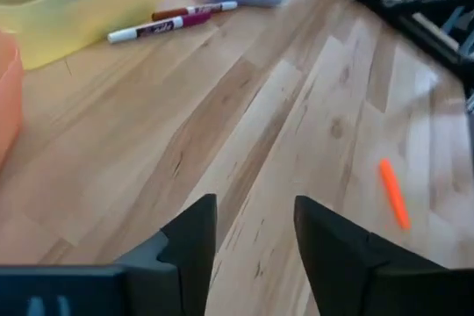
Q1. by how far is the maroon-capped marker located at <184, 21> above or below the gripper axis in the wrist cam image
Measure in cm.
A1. Go 9.5 cm up.

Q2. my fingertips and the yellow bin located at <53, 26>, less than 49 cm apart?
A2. yep

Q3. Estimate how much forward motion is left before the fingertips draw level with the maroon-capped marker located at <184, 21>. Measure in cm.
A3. Looks like 26.5 cm.

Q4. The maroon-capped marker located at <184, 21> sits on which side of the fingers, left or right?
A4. Going by the photo, left.

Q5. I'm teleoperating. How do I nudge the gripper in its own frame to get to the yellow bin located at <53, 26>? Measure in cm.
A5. Shift 14.9 cm left, 7.9 cm up and 14.1 cm forward.

